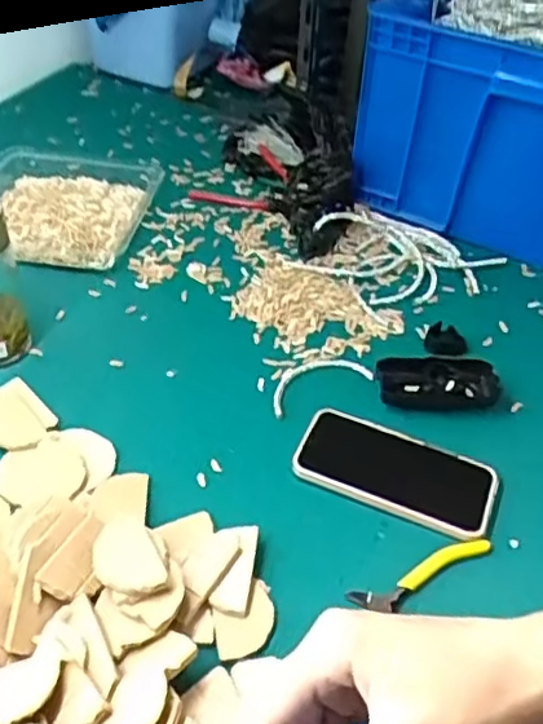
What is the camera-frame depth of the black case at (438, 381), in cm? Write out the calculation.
Edges: (379, 384), (501, 384)
Actual size across the view: about 11.6 cm
Size in the image = 501 - 379 = 122 px
Focal length: about 750 px
Distance from the camera = focal length * actual size / size in the image = 750 * 11.6 / 122 = 71.3 cm
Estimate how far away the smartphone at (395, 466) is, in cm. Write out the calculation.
Edges: (300, 439), (493, 510)
Actual size across the view: about 17.5 cm
Size in the image = sqrt((493 - 300)^2 + (510 - 439)^2) = 206 px
Distance from the camera = focal length * actual size / size in the image = 750 * 17.5 / 206 = 63.7 cm
